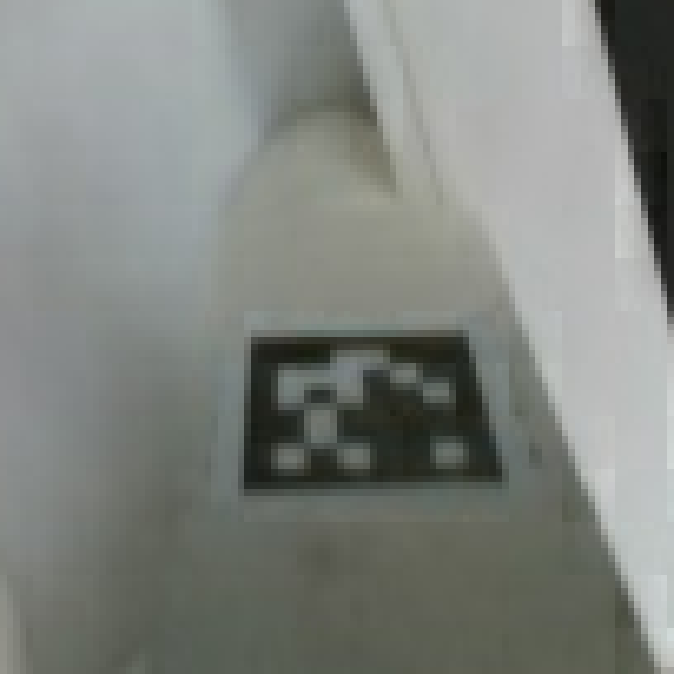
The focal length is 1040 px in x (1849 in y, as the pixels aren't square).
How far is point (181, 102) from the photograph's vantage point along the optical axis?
142 millimetres

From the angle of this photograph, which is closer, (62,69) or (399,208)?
(399,208)

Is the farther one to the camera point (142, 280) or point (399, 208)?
point (142, 280)

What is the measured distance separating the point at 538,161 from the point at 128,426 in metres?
0.064

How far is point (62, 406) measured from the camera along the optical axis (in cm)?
14.9

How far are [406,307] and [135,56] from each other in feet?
0.203

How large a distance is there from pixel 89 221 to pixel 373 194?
0.147 feet

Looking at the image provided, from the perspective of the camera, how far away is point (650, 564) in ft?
0.430

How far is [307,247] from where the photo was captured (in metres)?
0.101

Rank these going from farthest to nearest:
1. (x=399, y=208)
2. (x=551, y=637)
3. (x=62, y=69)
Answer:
(x=62, y=69) → (x=399, y=208) → (x=551, y=637)

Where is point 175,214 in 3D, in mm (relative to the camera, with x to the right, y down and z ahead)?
(-23, -10, 145)

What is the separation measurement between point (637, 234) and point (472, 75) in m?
0.023

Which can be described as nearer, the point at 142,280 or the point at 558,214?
the point at 558,214

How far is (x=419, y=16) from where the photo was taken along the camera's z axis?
116mm

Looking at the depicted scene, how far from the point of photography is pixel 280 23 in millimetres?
142

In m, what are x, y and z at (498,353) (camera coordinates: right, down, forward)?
(0.013, 0.001, 0.087)

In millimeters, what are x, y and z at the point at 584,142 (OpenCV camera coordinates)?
(28, -13, 120)

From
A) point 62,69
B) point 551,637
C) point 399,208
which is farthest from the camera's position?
point 62,69

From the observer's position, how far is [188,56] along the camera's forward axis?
0.141 metres

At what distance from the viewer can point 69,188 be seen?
5.63 inches

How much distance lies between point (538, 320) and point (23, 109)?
0.231 feet

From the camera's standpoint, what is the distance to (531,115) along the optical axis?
0.390 feet

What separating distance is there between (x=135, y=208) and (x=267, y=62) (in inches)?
0.85
